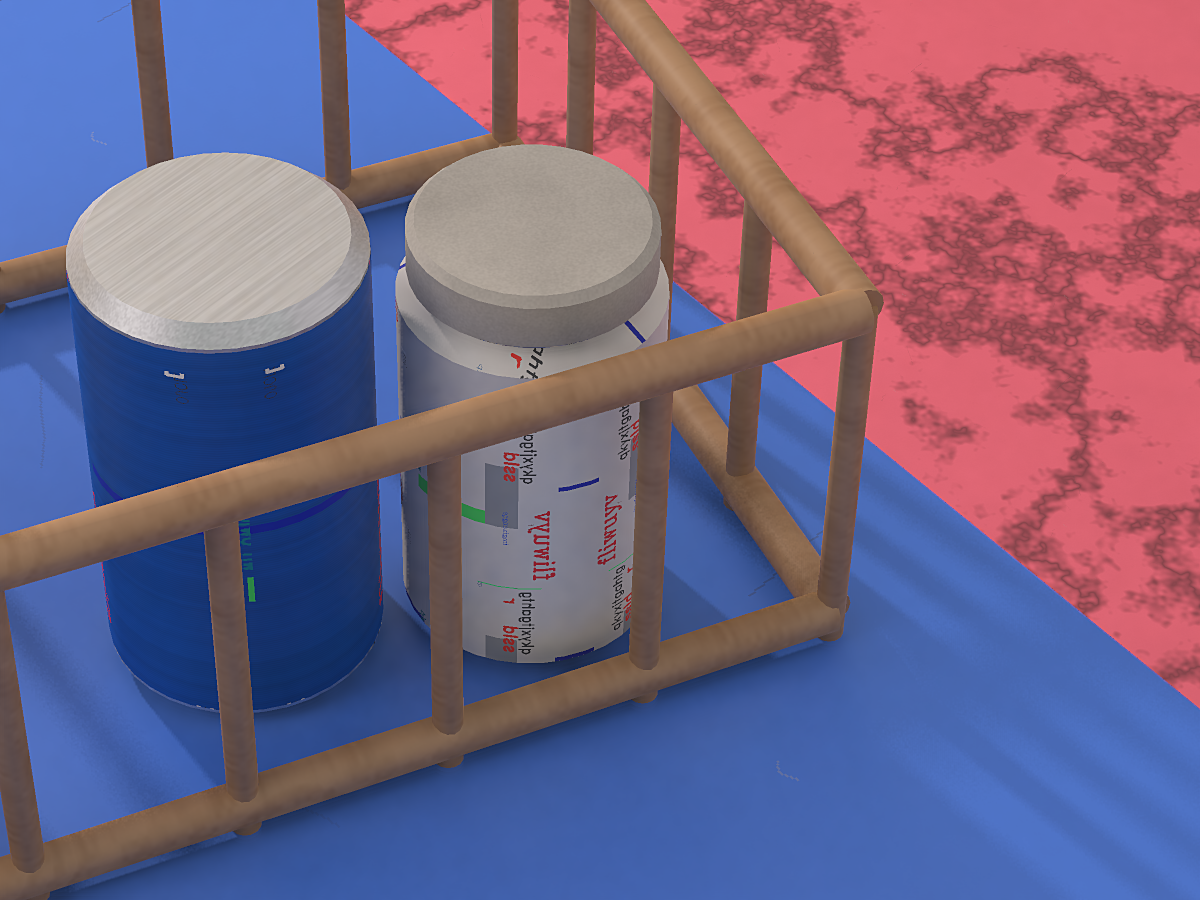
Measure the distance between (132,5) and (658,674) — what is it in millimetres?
222

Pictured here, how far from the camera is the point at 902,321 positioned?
2.05 meters

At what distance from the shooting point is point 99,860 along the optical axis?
0.70 m

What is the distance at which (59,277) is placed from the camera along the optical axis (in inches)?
33.33

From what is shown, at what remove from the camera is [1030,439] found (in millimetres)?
1972

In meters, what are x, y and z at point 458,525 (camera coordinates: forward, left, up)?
(0.683, 0.031, -0.016)

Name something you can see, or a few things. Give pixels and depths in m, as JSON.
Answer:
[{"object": "jar", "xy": [507, 316], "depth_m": 0.681}]

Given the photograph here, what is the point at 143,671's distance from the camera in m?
0.74

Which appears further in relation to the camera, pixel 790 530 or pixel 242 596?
pixel 790 530

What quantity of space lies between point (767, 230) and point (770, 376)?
0.344 feet

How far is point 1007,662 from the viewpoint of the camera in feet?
2.50

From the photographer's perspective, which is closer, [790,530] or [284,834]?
[284,834]

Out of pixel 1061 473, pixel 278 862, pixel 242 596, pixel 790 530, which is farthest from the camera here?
pixel 1061 473

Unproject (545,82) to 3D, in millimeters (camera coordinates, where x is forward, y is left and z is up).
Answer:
(2230, 39, 260)

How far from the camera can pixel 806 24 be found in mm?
2289

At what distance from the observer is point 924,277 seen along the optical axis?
6.838 ft

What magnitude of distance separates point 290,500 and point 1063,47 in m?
1.70

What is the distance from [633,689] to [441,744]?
49 millimetres
